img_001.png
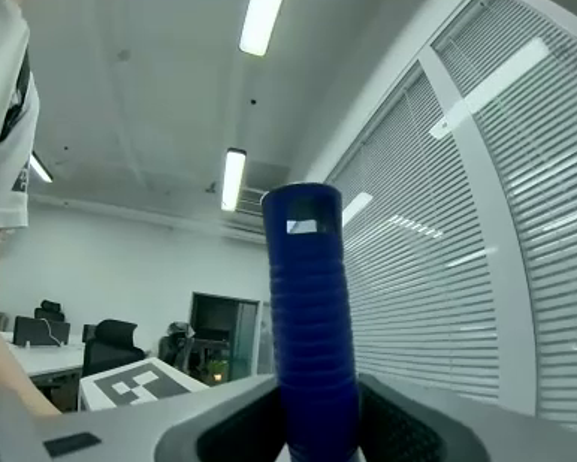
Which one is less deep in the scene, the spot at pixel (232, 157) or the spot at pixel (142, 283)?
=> The spot at pixel (232, 157)
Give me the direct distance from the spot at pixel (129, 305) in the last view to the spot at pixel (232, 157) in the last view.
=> 306 centimetres
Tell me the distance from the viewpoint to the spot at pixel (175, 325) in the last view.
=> 261 centimetres
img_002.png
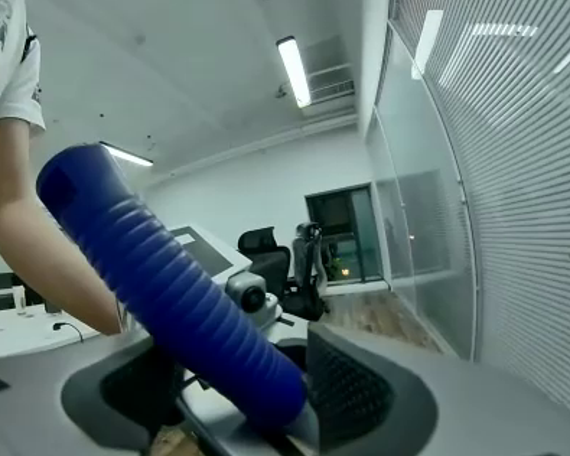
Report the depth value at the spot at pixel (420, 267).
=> 209 centimetres
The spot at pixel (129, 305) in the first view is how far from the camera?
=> 338 centimetres
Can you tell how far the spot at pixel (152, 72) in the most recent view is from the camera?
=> 221 centimetres
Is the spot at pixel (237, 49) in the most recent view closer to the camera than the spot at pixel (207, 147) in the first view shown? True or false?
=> True
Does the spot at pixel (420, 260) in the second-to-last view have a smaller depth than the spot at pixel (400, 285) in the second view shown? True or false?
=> True
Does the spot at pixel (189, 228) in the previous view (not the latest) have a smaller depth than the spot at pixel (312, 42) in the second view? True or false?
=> False
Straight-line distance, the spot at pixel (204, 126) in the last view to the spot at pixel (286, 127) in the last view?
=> 161 centimetres
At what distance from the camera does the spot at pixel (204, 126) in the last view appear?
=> 379 centimetres
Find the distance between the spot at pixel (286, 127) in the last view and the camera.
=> 380 centimetres
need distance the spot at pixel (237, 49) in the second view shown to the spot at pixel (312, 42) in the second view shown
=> 108 centimetres
